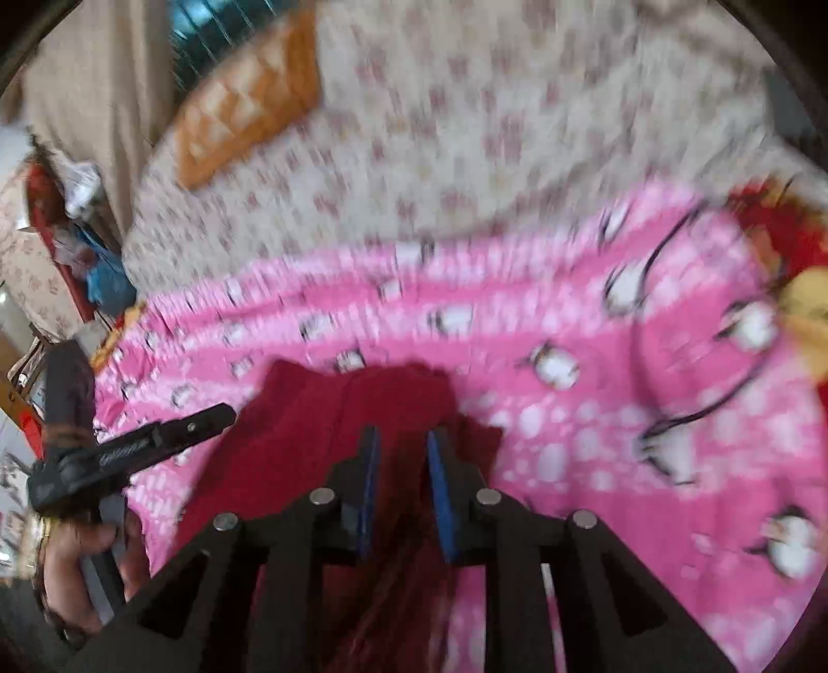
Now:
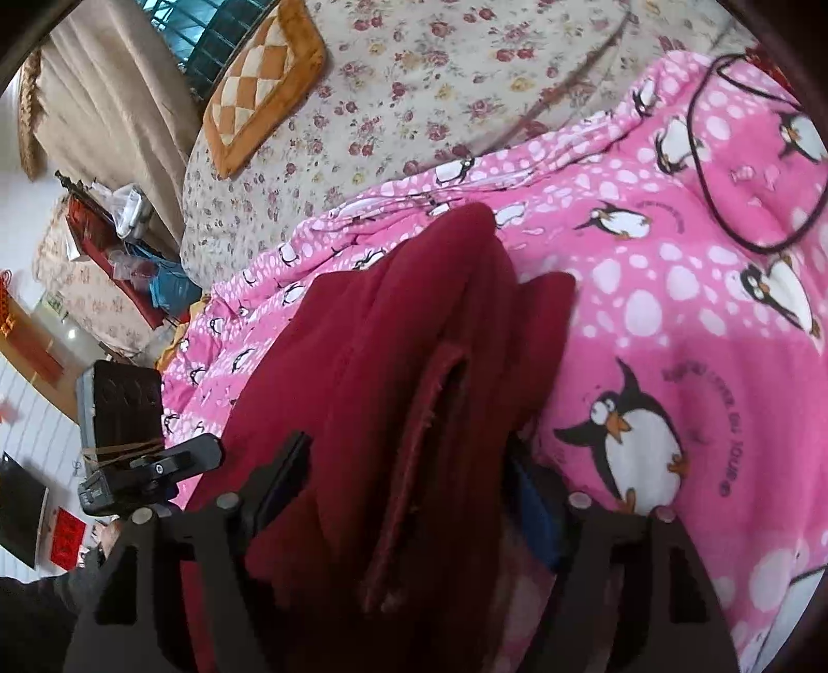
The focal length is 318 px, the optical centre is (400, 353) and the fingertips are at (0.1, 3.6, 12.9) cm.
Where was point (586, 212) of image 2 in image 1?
[527, 347]
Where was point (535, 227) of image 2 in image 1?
[480, 351]
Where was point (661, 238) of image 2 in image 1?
[584, 391]
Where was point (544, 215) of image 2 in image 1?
[489, 338]
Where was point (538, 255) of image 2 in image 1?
[478, 386]
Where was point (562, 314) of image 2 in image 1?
[492, 460]
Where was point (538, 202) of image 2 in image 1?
[486, 315]
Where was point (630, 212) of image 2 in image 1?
[565, 351]
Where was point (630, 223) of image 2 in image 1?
[562, 369]
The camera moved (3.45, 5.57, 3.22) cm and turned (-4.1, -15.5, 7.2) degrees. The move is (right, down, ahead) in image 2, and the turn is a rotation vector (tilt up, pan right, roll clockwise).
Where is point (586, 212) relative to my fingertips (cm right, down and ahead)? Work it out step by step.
Same point in image 1: (527, 347)
Lens distortion: too large to triangulate
Depth ~ 17.0 cm
Right of the camera ~ 12.4 cm
Down from the camera ~ -9.4 cm
From the fingertips = (right, down, depth) - fingertips = (12.4, -9.4, 17.0) - (0.1, 3.6, 12.9) = (12.3, -13.0, 4.1) cm
Between the fingers? no
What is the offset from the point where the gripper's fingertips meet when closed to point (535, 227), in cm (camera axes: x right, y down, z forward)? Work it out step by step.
Same point in image 1: (480, 351)
Lens distortion: too large to triangulate
Depth ~ 20.1 cm
Right of the camera ~ 9.8 cm
Down from the camera ~ -9.1 cm
From the fingertips = (right, down, depth) - fingertips = (9.8, -9.1, 20.1) - (0.1, 3.6, 12.9) = (9.7, -12.7, 7.2) cm
Between the fingers? no
